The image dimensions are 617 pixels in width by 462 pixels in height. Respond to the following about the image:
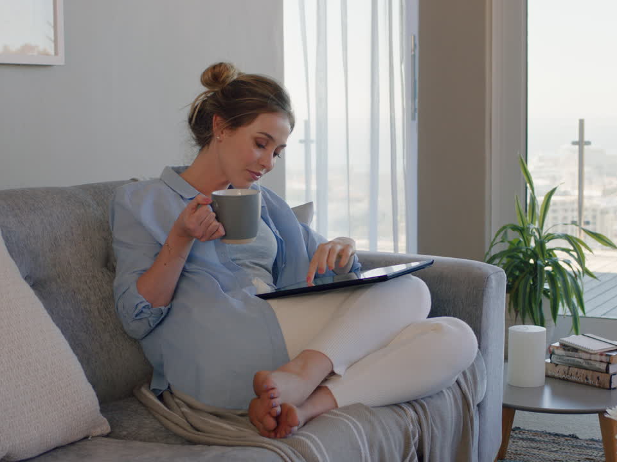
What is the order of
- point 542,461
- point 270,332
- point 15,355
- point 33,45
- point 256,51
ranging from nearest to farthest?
point 15,355
point 270,332
point 33,45
point 542,461
point 256,51

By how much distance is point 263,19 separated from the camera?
9.26 ft

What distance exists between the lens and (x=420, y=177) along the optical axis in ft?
12.6

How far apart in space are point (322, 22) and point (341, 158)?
58 centimetres

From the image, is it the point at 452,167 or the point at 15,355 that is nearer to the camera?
the point at 15,355

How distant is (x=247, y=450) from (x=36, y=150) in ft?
3.57

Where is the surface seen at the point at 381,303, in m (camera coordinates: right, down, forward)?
(0.16, 0.16, 1.65)

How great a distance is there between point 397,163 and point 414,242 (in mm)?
500

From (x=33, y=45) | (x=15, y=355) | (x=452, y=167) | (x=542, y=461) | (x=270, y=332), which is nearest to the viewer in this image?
(x=15, y=355)

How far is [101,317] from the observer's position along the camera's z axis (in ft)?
5.42

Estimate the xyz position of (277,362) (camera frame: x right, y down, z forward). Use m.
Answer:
(-0.07, 0.28, 1.62)

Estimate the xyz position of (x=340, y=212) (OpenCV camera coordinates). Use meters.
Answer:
(0.14, -0.08, 3.38)

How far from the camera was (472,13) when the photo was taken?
3651 mm

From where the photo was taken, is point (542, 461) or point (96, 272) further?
point (542, 461)

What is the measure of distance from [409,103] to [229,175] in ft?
6.84

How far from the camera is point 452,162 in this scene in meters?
3.76

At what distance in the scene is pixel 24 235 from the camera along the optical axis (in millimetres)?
1565

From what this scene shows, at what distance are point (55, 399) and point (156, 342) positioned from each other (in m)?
0.34

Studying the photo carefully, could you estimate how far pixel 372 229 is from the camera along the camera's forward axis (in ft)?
11.4

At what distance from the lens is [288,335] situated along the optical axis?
165 cm

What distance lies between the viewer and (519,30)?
3666mm

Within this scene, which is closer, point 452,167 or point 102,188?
point 102,188

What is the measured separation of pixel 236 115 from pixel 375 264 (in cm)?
59
